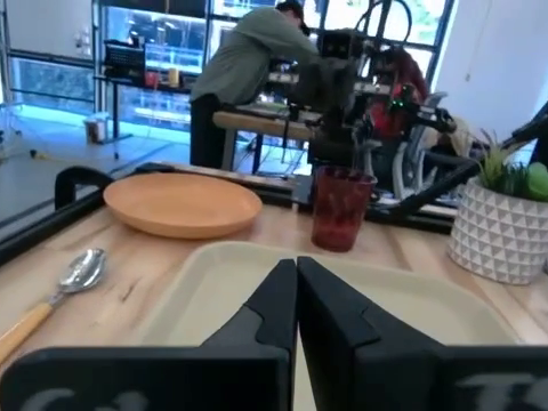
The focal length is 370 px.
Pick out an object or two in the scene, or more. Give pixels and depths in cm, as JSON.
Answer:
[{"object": "table", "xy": [274, 127], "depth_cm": 191.3}]

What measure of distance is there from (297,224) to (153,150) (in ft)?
13.284

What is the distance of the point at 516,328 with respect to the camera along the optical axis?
0.441 metres

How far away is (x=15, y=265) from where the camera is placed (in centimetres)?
39.7

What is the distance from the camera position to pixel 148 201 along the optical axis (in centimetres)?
62.7

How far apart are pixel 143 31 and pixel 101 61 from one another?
62.2 cm

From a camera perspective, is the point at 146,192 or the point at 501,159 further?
the point at 146,192

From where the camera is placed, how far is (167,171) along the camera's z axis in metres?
0.795

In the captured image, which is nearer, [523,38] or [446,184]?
[446,184]

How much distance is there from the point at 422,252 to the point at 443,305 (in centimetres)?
16.5

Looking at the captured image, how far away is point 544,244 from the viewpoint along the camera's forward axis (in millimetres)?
532

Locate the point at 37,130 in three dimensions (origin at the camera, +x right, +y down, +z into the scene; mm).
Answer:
(-2861, -903, 4332)

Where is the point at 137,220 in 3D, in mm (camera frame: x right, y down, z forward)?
(-190, 21, 506)

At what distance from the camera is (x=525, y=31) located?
3650 mm

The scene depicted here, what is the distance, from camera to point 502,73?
3.775 meters

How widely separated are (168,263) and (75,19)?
508.3 cm

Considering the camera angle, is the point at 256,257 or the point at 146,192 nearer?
the point at 256,257

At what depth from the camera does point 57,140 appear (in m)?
4.087
